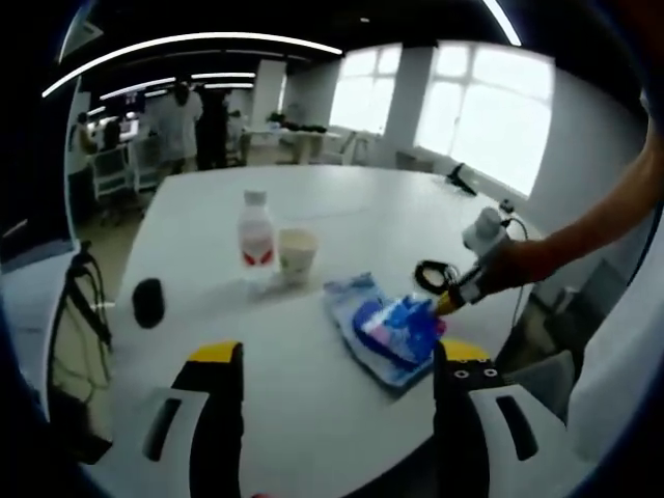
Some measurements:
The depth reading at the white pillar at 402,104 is 275 centimeters.
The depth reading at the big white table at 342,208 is 72 centimeters.
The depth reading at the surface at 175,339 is 24 centimeters.
